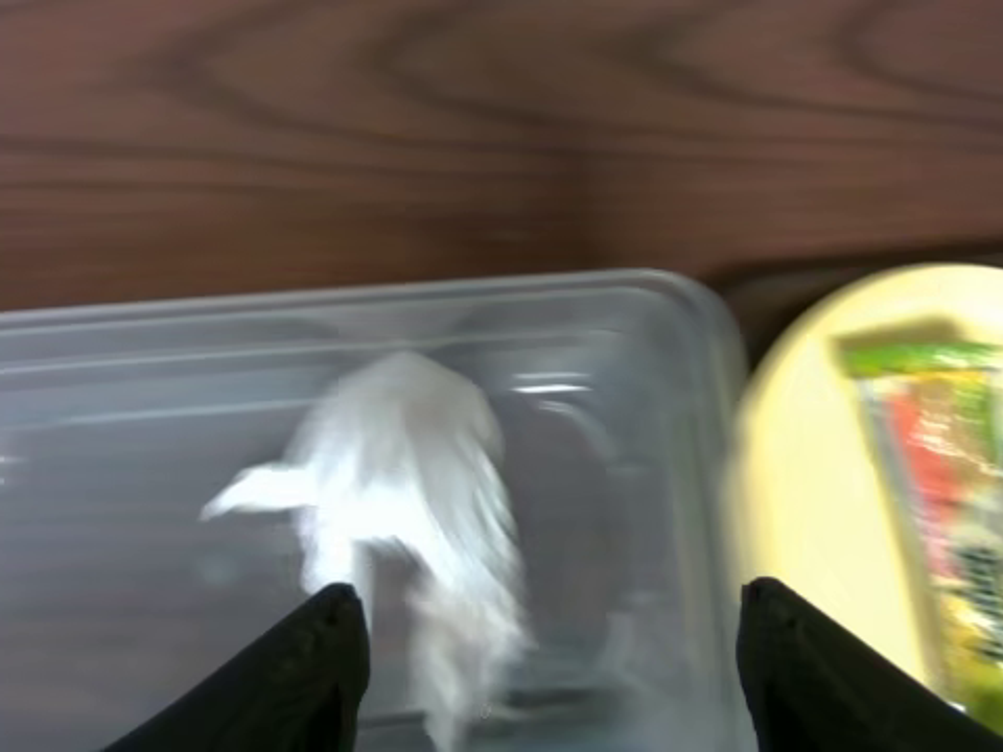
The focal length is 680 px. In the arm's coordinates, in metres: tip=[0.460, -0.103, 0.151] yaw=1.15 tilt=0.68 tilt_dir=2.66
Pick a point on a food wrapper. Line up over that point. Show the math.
Food wrapper: at (987, 550)
Spot straight below the gripper: (519, 570)
Offset right in the picture ~ 0.175 m
Offset up in the picture ~ 0.006 m
Picture right, in the arm's axes = (cos(yaw), sin(yaw)) = (cos(1.15), sin(1.15)) = (0.408, 0.913)
Picture up, in the arm's axes = (-sin(yaw), cos(yaw)) = (-0.913, 0.408)
Move = offset right * picture right + offset up * picture up = 0.175 * (0.408, 0.913) + 0.006 * (-0.913, 0.408) = (0.066, 0.162) m
New position = tip + move = (0.460, -0.103) + (0.066, 0.162) = (0.526, 0.059) m
Distance to move = sqrt(0.066**2 + 0.162**2) = 0.175 m
Lined up before the move (within 0.02 m)? 0.175 >= 0.02, so no
